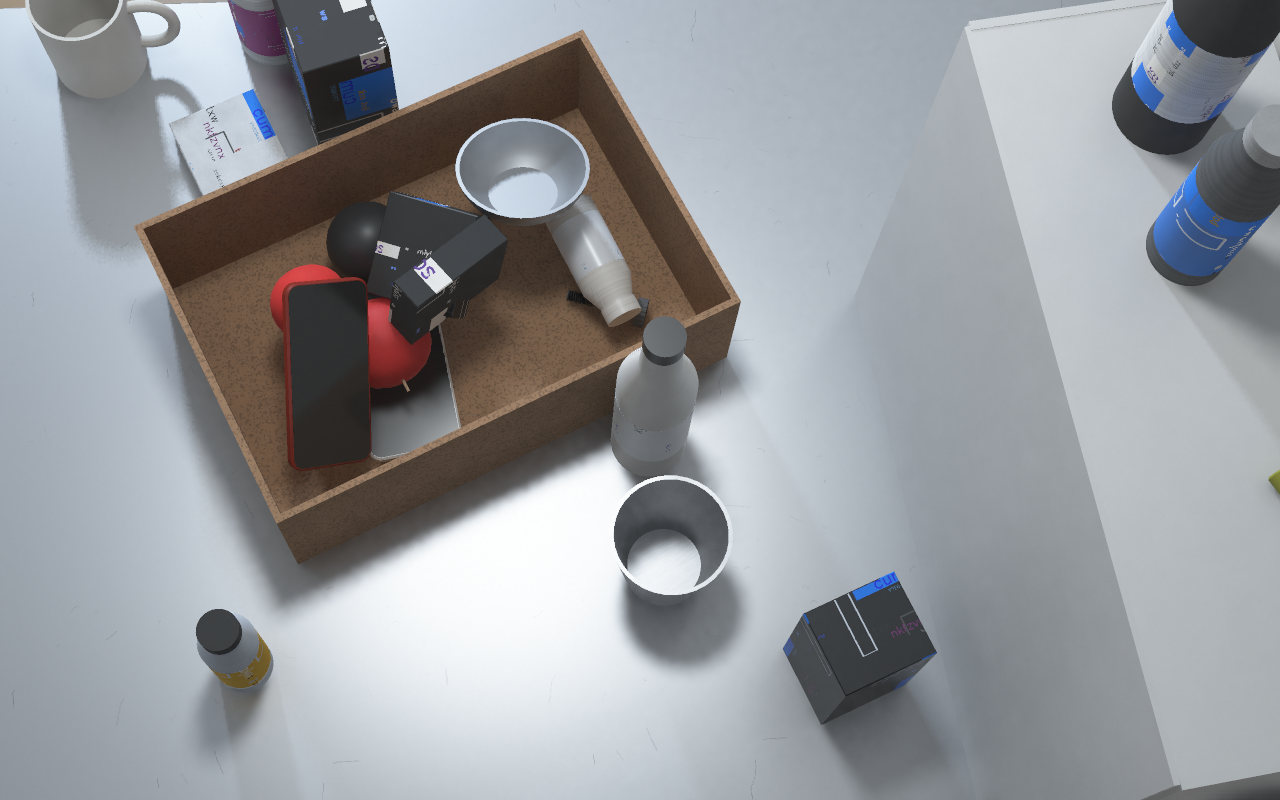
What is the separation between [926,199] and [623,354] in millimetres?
256

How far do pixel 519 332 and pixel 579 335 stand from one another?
0.049m

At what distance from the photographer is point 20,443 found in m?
1.456

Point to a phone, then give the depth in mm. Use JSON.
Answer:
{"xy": [327, 372], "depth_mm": 1387}

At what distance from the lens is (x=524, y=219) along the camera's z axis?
4.588 ft

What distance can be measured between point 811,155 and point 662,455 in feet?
1.044

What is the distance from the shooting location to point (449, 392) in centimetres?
147.5

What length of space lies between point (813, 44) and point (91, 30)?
618 mm

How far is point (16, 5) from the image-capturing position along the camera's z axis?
2.420m

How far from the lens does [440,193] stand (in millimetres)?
1540

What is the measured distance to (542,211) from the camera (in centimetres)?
144.0

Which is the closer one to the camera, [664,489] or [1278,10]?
[1278,10]

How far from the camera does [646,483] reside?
1370 millimetres

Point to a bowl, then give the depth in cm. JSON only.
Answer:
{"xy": [522, 171], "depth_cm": 146.3}

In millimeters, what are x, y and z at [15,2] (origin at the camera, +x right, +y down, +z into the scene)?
(-817, -520, 2422)

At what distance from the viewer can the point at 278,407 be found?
1473 millimetres

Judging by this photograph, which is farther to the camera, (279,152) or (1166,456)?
(279,152)

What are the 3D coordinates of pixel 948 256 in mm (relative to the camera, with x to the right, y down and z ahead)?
(206, -96, 1239)

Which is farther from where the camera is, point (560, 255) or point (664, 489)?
point (560, 255)
